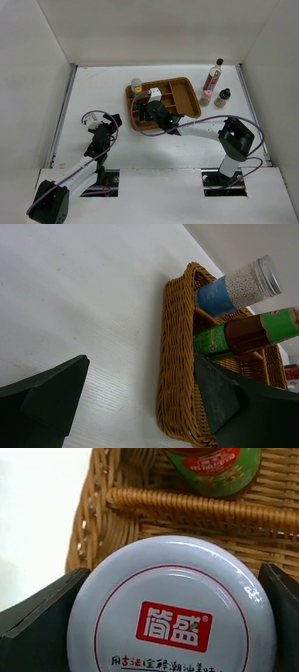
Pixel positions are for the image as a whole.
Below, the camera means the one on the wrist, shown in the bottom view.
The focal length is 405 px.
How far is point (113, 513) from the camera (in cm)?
24.3
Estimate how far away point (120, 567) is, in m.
0.109
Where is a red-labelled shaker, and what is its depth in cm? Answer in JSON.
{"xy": [171, 641], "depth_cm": 10.4}
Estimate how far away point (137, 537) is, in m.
0.268
